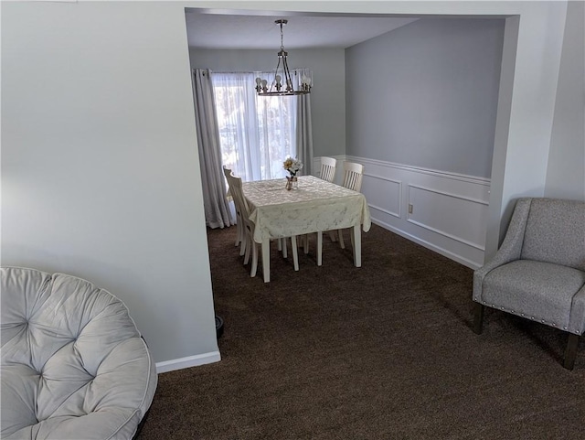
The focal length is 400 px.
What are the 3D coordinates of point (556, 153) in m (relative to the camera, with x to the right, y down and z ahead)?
(1.90, -0.48, 2.92)

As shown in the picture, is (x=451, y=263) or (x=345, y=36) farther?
(x=345, y=36)

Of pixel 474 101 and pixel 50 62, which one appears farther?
pixel 474 101

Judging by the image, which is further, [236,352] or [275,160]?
[275,160]

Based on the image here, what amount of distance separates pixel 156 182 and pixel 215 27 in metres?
2.38

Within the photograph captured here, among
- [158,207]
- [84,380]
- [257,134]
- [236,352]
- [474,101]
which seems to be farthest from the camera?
[257,134]

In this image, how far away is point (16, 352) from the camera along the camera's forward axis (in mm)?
1588

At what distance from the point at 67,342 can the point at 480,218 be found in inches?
130

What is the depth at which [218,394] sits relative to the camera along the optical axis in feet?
7.25

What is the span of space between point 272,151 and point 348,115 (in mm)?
1177

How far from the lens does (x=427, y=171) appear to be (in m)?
4.22

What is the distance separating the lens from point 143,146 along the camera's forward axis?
2057mm

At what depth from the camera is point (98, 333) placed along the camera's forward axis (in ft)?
5.42

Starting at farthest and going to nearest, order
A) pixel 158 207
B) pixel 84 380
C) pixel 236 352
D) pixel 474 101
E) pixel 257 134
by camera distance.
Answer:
pixel 257 134, pixel 474 101, pixel 236 352, pixel 158 207, pixel 84 380

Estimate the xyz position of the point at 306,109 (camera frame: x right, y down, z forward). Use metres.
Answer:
(0.19, -1.51, 5.50)

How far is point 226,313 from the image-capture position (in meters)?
3.11

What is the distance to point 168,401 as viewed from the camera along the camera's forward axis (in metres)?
2.17

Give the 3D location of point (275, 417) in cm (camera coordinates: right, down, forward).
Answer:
(-8, 99, 203)

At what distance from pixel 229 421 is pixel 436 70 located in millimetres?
3568

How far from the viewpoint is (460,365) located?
7.80 feet

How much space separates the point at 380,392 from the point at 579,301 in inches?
46.2

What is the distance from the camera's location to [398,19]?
392 centimetres

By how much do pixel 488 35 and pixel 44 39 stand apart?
3190 millimetres
